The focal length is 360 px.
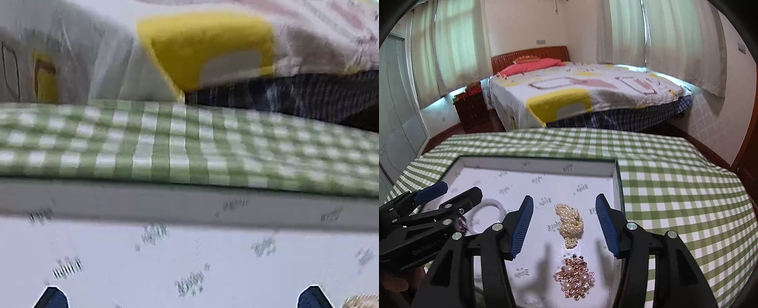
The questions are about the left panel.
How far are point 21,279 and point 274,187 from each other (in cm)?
16.6

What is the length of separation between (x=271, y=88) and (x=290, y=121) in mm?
118

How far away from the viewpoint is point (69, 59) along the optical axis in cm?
46.5

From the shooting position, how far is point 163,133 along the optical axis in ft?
1.14

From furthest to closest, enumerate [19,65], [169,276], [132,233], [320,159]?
[19,65] → [320,159] → [132,233] → [169,276]

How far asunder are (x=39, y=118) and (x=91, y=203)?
0.490 ft

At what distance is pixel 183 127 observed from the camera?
36.1cm

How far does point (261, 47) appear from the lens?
48.0 cm

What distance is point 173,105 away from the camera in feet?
1.29

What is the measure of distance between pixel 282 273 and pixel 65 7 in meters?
0.43

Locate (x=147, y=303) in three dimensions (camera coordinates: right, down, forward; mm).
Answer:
(-23, 81, 185)

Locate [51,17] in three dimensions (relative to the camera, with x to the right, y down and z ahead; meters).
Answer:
(-0.202, -0.207, 0.483)

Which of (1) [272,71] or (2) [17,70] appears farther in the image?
(2) [17,70]

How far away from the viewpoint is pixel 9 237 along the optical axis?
207 millimetres

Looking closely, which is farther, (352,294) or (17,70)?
(17,70)

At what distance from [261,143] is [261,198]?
146 millimetres

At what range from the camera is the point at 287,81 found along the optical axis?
0.54 meters

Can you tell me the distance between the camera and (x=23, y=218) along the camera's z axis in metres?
0.22

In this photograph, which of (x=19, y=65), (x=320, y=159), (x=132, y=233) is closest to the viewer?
(x=132, y=233)

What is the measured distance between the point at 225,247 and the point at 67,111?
0.21 meters

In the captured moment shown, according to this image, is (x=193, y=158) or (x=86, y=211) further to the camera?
(x=193, y=158)

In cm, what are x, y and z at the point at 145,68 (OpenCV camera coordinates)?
(-4.6, -9.2, 37.6)

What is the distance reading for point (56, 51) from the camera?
1.594ft
